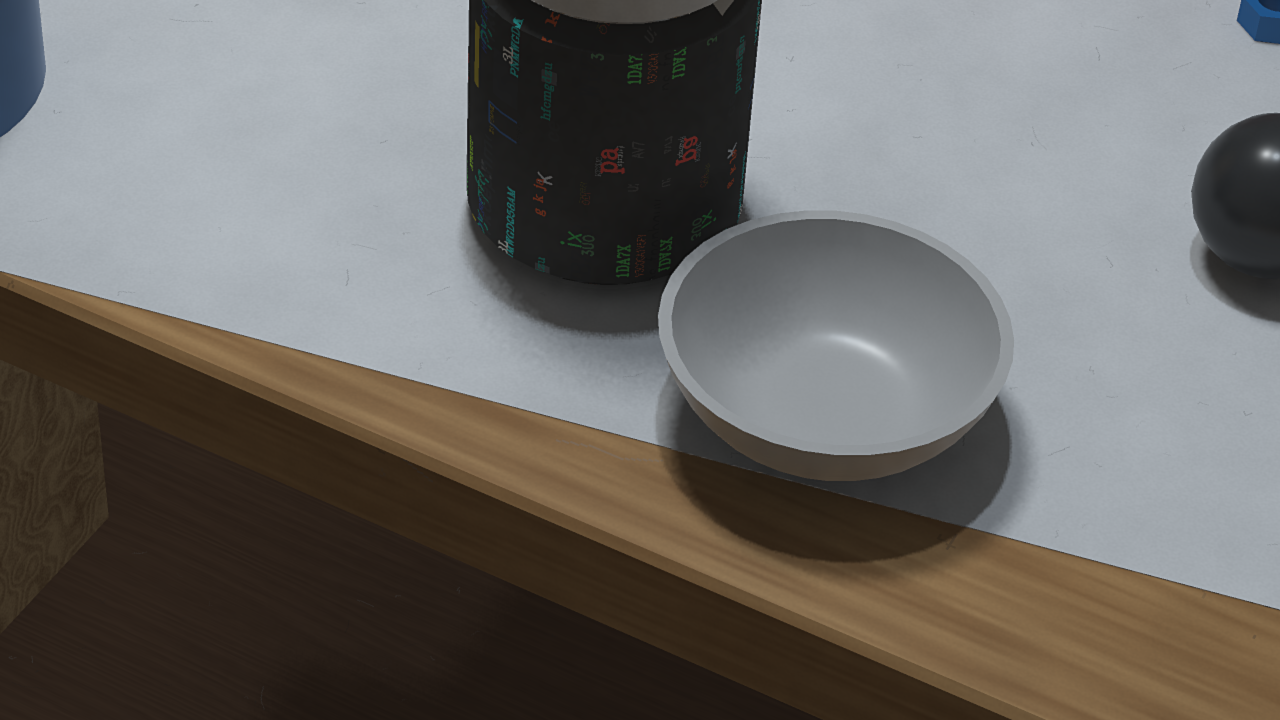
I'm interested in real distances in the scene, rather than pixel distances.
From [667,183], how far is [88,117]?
158 mm

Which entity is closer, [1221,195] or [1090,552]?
[1090,552]

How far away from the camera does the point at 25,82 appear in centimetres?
77.6

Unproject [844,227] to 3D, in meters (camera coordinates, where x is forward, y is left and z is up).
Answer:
(0.728, -0.047, 0.031)

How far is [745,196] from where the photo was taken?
0.773m

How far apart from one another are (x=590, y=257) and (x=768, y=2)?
12.8cm

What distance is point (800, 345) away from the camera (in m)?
0.729

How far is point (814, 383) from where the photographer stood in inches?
28.36

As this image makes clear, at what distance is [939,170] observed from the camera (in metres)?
0.784

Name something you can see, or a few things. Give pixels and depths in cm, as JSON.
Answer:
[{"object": "bowl", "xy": [834, 342], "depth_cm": 73.1}]

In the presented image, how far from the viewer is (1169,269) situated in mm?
761

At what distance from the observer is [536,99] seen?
70.6 cm

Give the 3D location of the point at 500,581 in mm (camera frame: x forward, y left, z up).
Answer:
(1802, 80, -127)

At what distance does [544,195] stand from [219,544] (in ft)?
3.674

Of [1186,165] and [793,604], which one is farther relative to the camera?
[1186,165]

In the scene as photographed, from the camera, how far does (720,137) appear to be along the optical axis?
0.722 metres

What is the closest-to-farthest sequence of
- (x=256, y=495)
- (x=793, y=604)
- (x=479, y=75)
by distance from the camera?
(x=793, y=604) < (x=479, y=75) < (x=256, y=495)

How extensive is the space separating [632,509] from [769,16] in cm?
18.3
